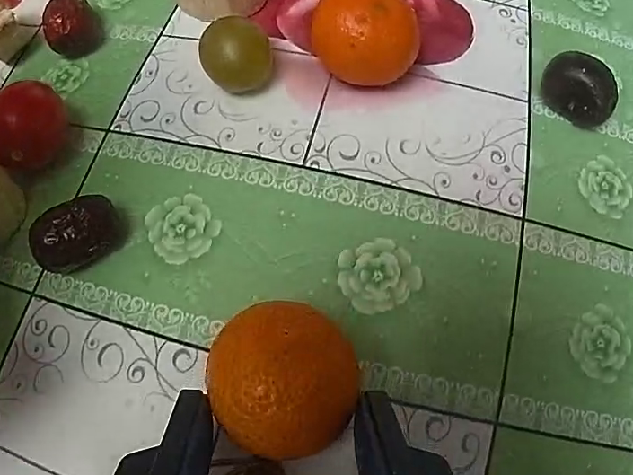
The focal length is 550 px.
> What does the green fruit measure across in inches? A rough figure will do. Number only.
1
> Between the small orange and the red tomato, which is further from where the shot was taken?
red tomato
